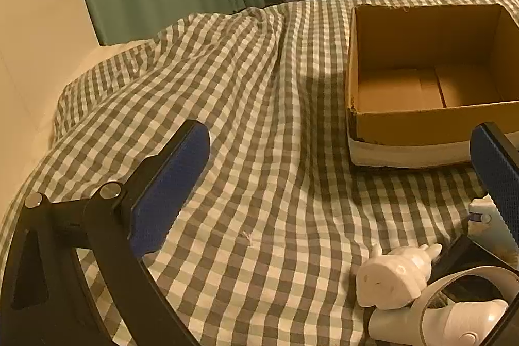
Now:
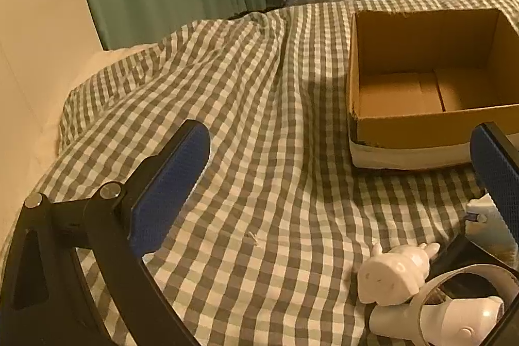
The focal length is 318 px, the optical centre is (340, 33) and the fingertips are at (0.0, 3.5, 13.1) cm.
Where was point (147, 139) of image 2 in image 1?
[138, 134]
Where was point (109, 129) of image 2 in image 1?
[100, 123]
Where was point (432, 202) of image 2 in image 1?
[433, 201]
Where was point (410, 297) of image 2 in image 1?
[411, 300]
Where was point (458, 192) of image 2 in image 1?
[460, 191]
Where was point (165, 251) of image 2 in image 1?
[158, 251]
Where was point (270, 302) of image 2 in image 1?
[264, 305]
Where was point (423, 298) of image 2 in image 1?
[426, 302]
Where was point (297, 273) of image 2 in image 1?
[292, 275]
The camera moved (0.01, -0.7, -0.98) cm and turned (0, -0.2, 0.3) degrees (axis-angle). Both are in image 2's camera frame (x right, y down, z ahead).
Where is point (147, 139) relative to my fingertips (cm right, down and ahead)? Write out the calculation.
Same point in image 1: (138, 134)
Lens distortion: too large to triangulate
Estimated depth ≈ 25.0 cm
Right of the camera ≈ -18.5 cm
Down from the camera ≈ 10.1 cm
Offset = (right, down, depth) − fingertips = (-18.5, 10.1, 25.0) − (0.0, 3.5, 13.1) = (-18.5, 6.6, 11.9) cm
Would the fingertips close on that exact spot? no
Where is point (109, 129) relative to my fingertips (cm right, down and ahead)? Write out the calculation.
Same point in image 1: (100, 123)
Lens distortion: too large to triangulate
Estimated depth ≈ 24.2 cm
Right of the camera ≈ -22.9 cm
Down from the camera ≈ 9.5 cm
Offset = (right, down, depth) − fingertips = (-22.9, 9.5, 24.2) − (0.0, 3.5, 13.1) = (-22.9, 6.0, 11.1) cm
Would the fingertips close on that exact spot? no
